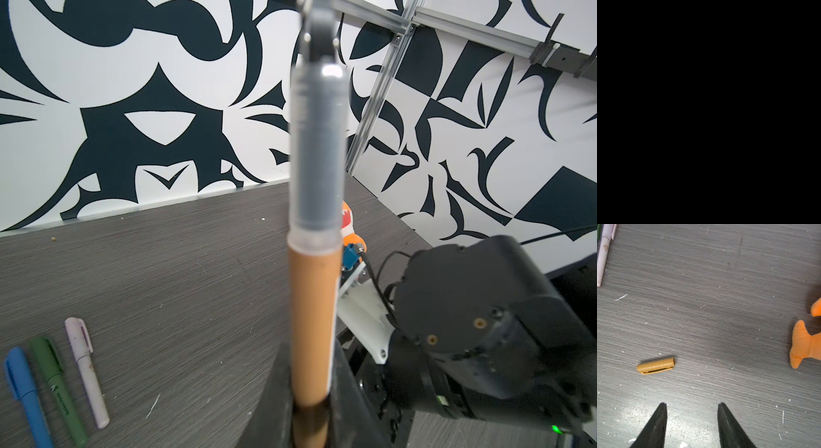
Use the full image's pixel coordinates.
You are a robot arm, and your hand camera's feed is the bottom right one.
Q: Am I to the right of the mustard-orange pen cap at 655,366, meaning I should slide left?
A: Yes.
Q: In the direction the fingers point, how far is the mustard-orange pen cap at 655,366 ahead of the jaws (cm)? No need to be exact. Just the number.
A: 9
